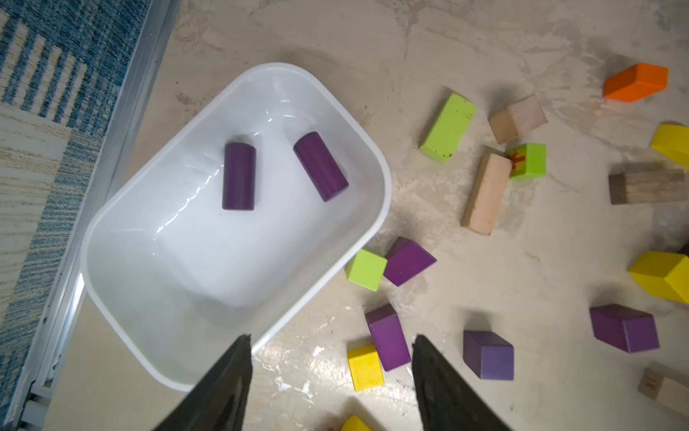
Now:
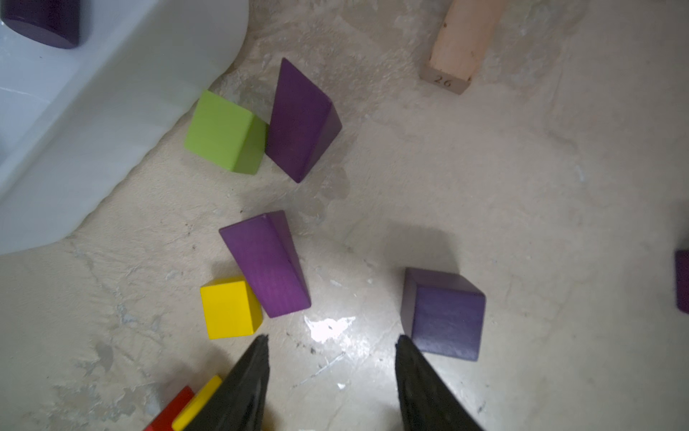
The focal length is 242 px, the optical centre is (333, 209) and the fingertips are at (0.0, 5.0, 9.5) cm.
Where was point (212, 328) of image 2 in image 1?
[357, 383]
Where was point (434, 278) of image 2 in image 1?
[482, 337]
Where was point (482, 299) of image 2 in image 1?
[511, 347]
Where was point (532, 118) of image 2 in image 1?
[517, 246]
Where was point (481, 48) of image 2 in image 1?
[492, 218]
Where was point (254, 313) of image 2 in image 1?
[381, 370]
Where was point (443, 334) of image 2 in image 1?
[495, 369]
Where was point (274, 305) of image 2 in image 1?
[391, 363]
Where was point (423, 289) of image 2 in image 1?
[483, 346]
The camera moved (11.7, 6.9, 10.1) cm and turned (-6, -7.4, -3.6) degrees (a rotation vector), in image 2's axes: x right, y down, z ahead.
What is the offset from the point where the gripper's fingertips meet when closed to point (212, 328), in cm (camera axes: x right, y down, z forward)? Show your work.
Match in image 1: (357, 383)
Lens distortion: small
Without the rotation = (357, 383) rotated by (6, 7.4, 3.6) degrees = (377, 352)
Parallax in x = 377 - 212 = 165 px
Pixels from centre = 377 - 333 = 44 px
Depth = (focal length · move right - pixels from centre · move ahead) / parallax = (242 · 11.7 - 44 · 10.1) / 165 = (2831.4 - 444.4) / 165 = 2387 / 165 = 14.5 cm
Right of the camera ≈ -7.2 cm
Down from the camera ≈ 6.7 cm
From the fingertips = (right, down, depth) - fingertips = (-7.2, 6.7, 14.5) - (0.0, 5.0, 9.5) = (-7.2, 1.7, 5.0) cm
Between the fingers? no
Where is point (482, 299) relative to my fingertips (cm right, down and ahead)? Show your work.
Match in image 1: (511, 347)
Lens distortion: small, but non-square pixels can throw off triangulation
Depth ≈ 10.8 cm
Right of the camera ≈ 6.7 cm
Down from the camera ≈ 3.8 cm
From the fingertips = (right, down, depth) - fingertips = (6.7, 3.8, 10.8) - (0.0, 5.0, 9.5) = (6.7, -1.2, 1.3) cm
Between the fingers? no
